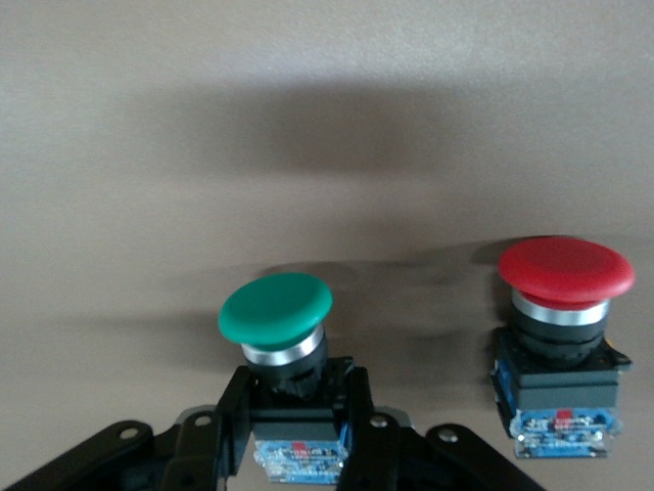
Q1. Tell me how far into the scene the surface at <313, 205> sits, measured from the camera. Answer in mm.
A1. Roughly 152 mm

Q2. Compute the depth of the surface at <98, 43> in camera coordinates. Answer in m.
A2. Roughly 0.14 m

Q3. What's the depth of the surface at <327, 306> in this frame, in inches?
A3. Roughly 5 in

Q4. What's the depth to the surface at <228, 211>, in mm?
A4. Roughly 156 mm

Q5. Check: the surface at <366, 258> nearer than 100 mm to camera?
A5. No

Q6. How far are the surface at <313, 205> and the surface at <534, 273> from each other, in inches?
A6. Roughly 3 in

